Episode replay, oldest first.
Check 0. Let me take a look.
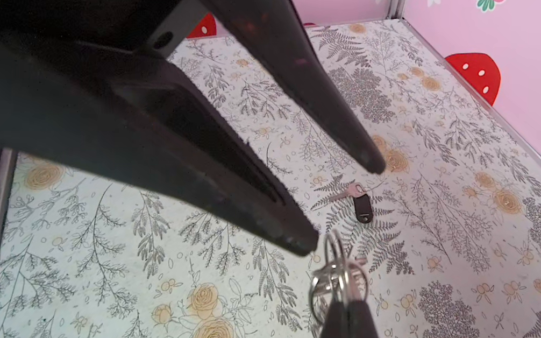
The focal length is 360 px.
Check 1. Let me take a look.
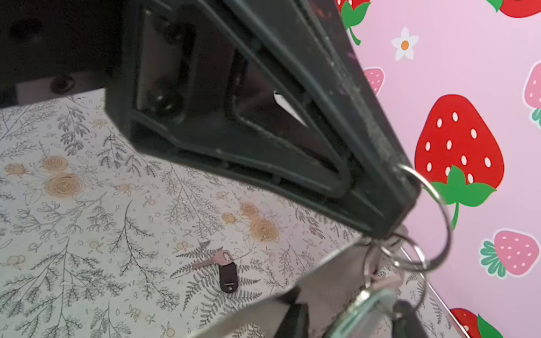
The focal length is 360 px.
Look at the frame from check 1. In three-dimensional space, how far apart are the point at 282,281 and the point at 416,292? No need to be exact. 24 centimetres
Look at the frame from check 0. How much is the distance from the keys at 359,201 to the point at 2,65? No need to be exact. 44 centimetres
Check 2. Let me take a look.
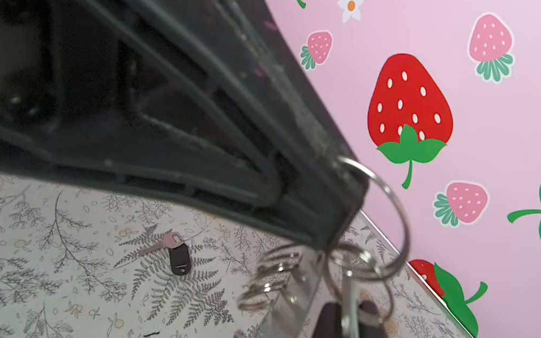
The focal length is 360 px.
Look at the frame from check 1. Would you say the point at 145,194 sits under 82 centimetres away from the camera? yes
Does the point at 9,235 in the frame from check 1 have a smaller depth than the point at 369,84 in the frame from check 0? yes
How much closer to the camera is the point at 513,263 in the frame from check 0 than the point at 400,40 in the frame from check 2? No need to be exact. 17 centimetres
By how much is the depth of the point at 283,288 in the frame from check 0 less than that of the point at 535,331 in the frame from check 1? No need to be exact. 9 centimetres
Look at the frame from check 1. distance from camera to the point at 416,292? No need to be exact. 60 centimetres
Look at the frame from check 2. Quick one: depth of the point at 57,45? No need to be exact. 8 centimetres
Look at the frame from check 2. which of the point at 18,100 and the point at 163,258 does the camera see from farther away the point at 163,258
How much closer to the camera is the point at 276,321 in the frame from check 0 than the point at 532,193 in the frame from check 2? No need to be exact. 7 centimetres
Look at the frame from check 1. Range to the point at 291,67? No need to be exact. 8 centimetres
